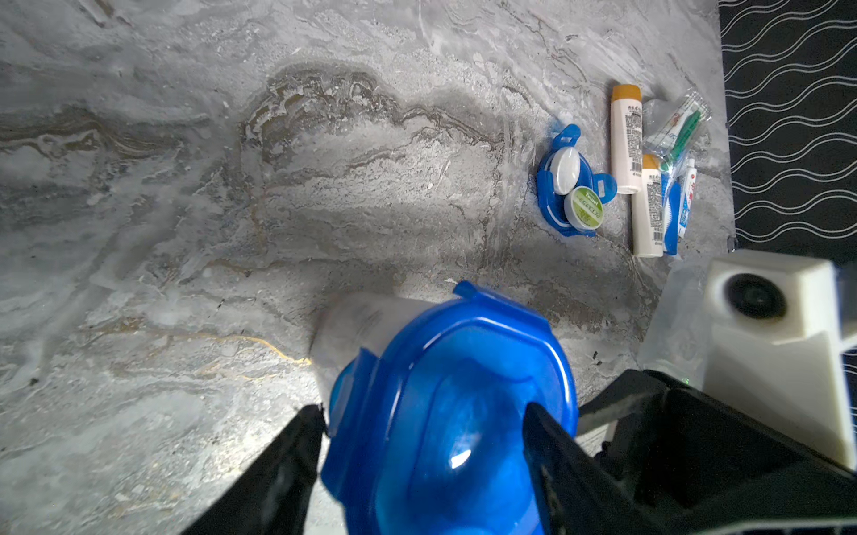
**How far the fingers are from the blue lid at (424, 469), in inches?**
0.5 in away.

